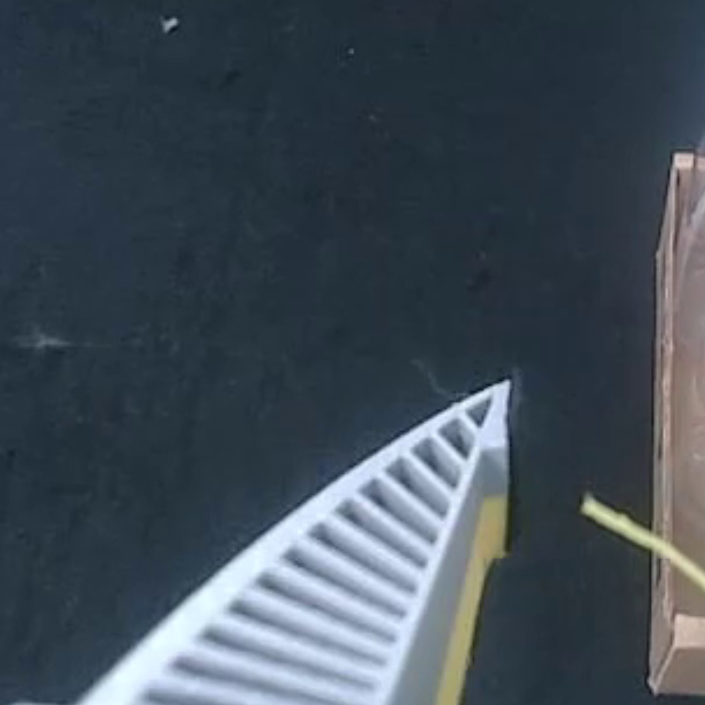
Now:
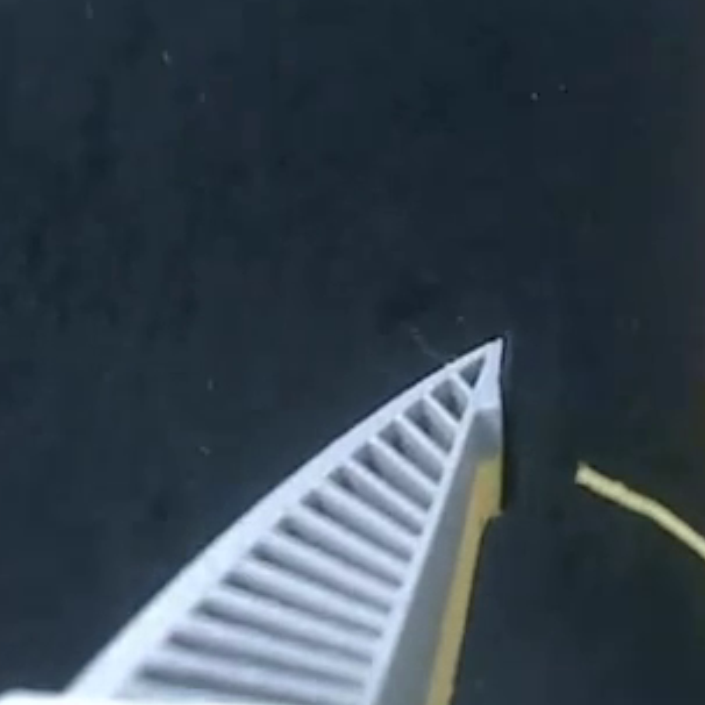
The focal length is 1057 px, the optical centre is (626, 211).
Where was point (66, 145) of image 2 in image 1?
[173, 464]
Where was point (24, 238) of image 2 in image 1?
[151, 542]
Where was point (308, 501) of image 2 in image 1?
on the gripper
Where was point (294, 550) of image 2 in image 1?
on the gripper
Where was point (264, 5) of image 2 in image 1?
[306, 332]
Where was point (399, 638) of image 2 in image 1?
on the gripper
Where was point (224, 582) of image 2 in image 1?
on the gripper
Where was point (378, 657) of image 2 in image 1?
on the gripper
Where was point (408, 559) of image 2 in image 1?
on the gripper
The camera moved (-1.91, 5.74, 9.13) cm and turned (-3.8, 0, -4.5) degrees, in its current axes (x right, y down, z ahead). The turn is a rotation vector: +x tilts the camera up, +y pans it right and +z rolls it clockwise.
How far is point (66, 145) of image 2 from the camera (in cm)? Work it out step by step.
Same point in image 1: (173, 464)
Lens distortion: small
With the camera's turn undone = (173, 464) rotated by (3.8, 0, 4.5) degrees = (163, 355)
Parallax in y = 355 - 145 = 210 px
Pixels from centre = 355 - 211 = 144 px
Depth = (focal length * move down - pixels from centre * move ahead) / parallax = (1057 * 5.74 - 144 * 9.13) / 210 = (6067.18 - 1314.72) / 210 = 4752.46 / 210 = 22.6 cm
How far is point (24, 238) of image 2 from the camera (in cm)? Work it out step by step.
Same point in image 1: (151, 542)
Lens distortion: small
With the camera's turn undone = (151, 542) rotated by (3.8, 0, 4.5) degrees = (138, 429)
Parallax in y = 429 - 238 = 191 px
Pixels from centre = 429 - 211 = 218 px
Depth = (focal length * move down - pixels from centre * move ahead) / parallax = (1057 * 5.74 - 218 * 9.13) / 191 = (6067.18 - 1990.34) / 191 = 4076.84 / 191 = 21.3 cm
